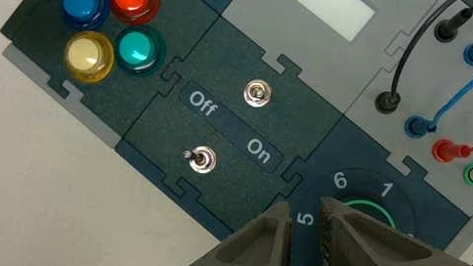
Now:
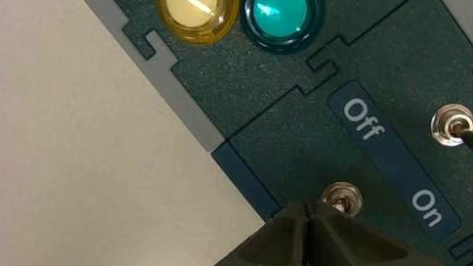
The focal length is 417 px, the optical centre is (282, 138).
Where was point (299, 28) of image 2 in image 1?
[151, 58]
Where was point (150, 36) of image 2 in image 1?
[64, 83]
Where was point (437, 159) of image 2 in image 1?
[255, 117]
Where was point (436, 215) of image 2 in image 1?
[266, 154]
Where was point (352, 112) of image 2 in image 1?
[195, 100]
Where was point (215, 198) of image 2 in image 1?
[149, 213]
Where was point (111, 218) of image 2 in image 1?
[73, 250]
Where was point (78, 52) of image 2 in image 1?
[34, 126]
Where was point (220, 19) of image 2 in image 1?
[104, 63]
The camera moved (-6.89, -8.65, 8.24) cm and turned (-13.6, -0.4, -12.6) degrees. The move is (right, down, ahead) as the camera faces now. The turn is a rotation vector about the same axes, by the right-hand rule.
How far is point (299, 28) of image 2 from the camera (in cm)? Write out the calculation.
In image 1: (151, 58)
Lens distortion: small
With the camera's turn undone = (151, 58) rotated by (13.6, 0.4, 12.6) degrees = (177, -80)
Disparity in x = 177 − 299 = -122 px
Pixels from centre = 177 − 282 = -105 px
Depth = (focal length × move right − pixels from centre × move ahead) / disparity = (417 × (-6.89) − (-105) × 8.24) / (-122) = (-2873.13 − (-865.2)) / (-122) = -2007.93 / (-122) = 16.5 cm
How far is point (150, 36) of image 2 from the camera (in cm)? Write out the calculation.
In image 1: (64, 83)
Lens distortion: small
With the camera's turn undone = (64, 83) rotated by (13.6, 0.4, 12.6) degrees = (81, -73)
Disparity in y = -73 − 36 = -109 px
Pixels from centre = -73 − 138 = -211 px
Depth = (focal length × move down − pixels from centre × move ahead) / disparity = (417 × (-8.65) − (-211) × 8.24) / (-109) = (-3607.05 − (-1738.64)) / (-109) = -1868.41 / (-109) = 17.1 cm
